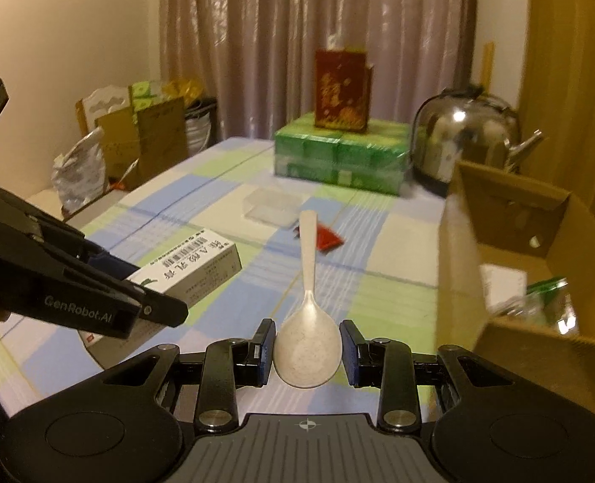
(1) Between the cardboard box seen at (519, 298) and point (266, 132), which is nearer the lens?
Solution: the cardboard box seen at (519, 298)
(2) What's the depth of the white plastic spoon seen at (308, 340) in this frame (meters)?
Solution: 0.133 m
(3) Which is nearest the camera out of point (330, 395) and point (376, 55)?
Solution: point (330, 395)
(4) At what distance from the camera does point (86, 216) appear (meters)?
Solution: 0.869 m
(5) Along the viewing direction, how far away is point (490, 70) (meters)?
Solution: 0.797 m
